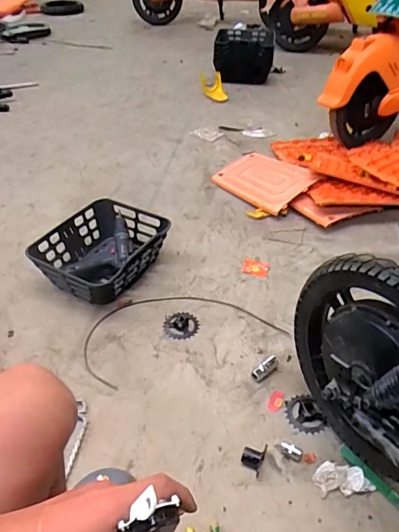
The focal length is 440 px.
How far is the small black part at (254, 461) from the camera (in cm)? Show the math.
Edge pixels: (267, 445), (256, 476)
Physical size ≈ 6.2 cm
Apparent size = √((267 − 256)² + (476 − 445)²) = 33 px
Depth = focal length × physical size ÷ apparent size = 440 × 6.2 ÷ 33 = 82.7 cm
